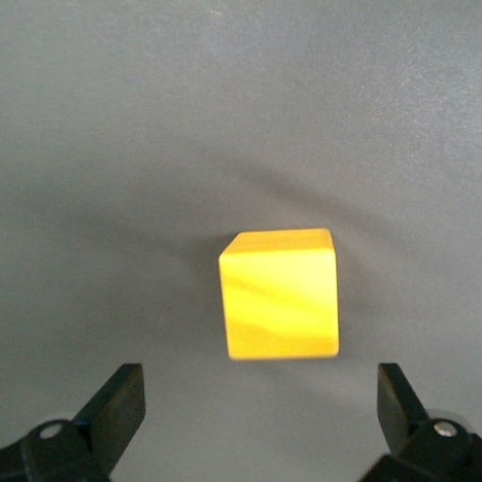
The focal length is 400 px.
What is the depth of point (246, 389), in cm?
24.0
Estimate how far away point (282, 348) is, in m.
0.184
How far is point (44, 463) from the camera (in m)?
0.092
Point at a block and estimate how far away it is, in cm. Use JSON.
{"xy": [279, 295], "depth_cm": 17.9}
